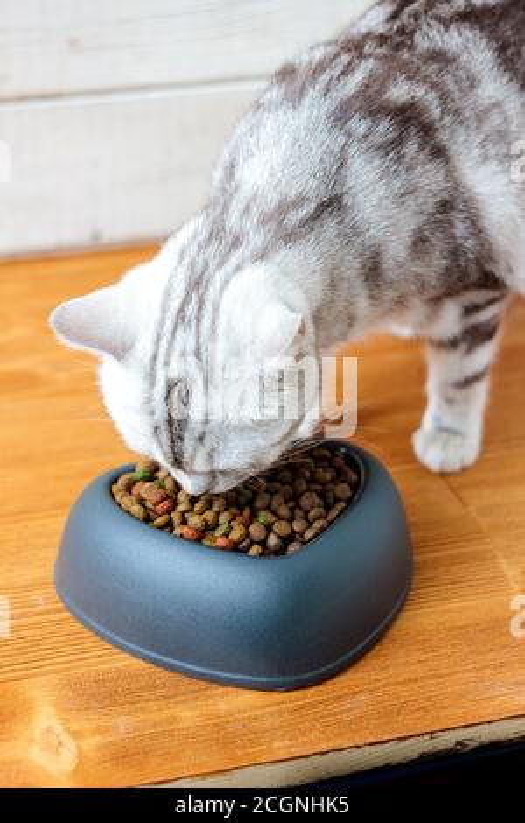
Query: the depth at the pet food bowl at (238, 587)?
1. 747 millimeters 2. 4765 millimeters 3. 1385 millimeters 4. 2569 millimeters
Result: 1
Query: Please estimate how far the pet food bowl at (238, 587) lies from point (515, 246).
1. 258 millimeters 2. 407 millimeters
Result: 1
Query: Guess how far point (515, 246) is from the lens.
1. 871 millimeters 2. 2941 millimeters 3. 5405 millimeters 4. 1600 millimeters
Result: 1
Query: does the camera sit more than 1900 millimeters from point (279, 244)
1. No 2. Yes
Result: 1
Query: camera to point (203, 597) distance pls
1. 1787 millimeters 2. 750 millimeters 3. 1158 millimeters
Result: 2
Query: What depth does the camera see point (475, 90) at?
1. 1848 millimeters 2. 846 millimeters 3. 4033 millimeters 4. 388 millimeters
Result: 2
Query: How distant is point (475, 90) from point (279, 244)?
1. 411 millimeters 2. 155 millimeters 3. 253 millimeters
Result: 2
